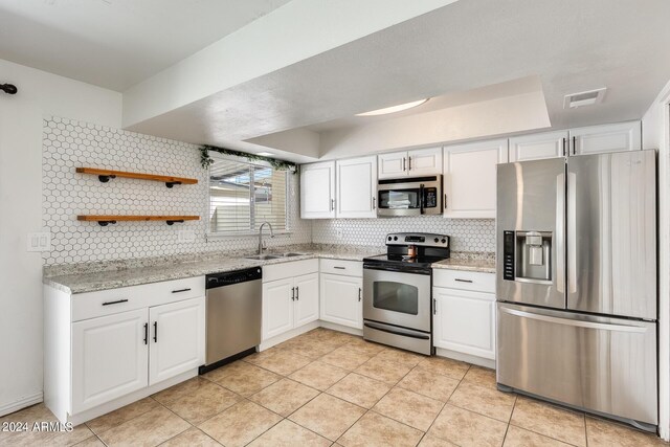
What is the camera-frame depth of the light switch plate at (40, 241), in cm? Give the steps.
Opposite edges: (27, 241), (50, 241)
Actual size across the view ~ 17.4 cm
Size in pixels = 50 - 27 = 23 px
Focal length ~ 330 px
Distance = focal length * actual size / size in pixels = 330 * 17.4 / 23 = 249.7 cm
